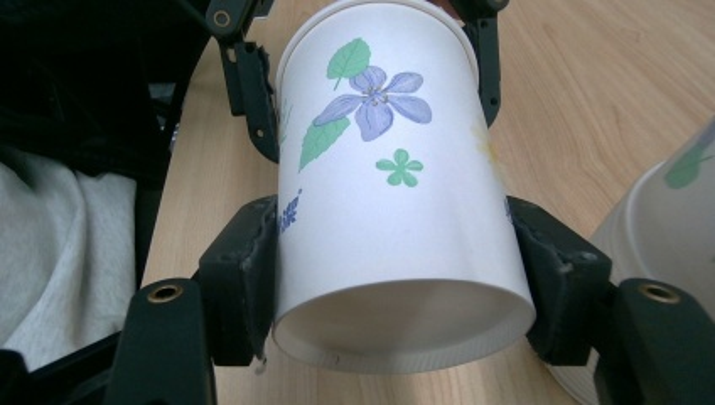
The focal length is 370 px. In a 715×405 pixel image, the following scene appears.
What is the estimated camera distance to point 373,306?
0.236 ft

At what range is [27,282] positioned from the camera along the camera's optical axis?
239 millimetres

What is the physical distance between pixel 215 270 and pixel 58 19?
0.311 metres

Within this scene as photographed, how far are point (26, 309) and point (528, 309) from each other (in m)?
0.293

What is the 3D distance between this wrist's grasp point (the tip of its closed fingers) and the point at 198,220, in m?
0.199

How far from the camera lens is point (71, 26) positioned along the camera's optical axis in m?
0.271

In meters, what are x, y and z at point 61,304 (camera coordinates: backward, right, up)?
(-0.218, -0.177, -0.062)

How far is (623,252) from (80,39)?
1.208ft

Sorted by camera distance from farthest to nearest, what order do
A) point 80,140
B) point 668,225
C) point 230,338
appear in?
point 80,140, point 668,225, point 230,338

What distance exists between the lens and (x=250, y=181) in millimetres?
282

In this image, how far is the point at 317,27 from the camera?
0.358 ft

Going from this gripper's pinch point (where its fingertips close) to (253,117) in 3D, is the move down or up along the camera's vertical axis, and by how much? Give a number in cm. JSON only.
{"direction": "up", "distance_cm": 3.8}

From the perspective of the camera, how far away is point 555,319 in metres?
0.072

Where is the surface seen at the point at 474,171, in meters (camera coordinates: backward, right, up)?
(-0.080, 0.026, 0.007)

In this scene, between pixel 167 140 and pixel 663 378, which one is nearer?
pixel 663 378

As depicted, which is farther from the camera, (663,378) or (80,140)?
(80,140)

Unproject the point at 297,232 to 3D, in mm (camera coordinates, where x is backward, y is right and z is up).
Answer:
(-77, -12, -6)

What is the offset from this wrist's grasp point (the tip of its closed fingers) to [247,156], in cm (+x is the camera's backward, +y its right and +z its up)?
(-18.6, -9.8, 4.4)

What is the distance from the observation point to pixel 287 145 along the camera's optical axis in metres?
0.093

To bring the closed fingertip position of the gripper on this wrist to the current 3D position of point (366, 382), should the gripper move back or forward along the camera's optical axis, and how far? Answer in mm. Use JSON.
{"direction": "forward", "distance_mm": 76}

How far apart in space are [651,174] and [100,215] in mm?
344

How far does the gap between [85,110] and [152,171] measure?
0.075 m

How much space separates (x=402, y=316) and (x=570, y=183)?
0.692 ft

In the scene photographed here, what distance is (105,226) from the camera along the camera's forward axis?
0.926ft

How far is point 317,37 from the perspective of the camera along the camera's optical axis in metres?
0.105

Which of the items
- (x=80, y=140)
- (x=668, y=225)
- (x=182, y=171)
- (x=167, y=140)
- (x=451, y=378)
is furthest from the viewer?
(x=167, y=140)

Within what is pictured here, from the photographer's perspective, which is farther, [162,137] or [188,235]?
[162,137]
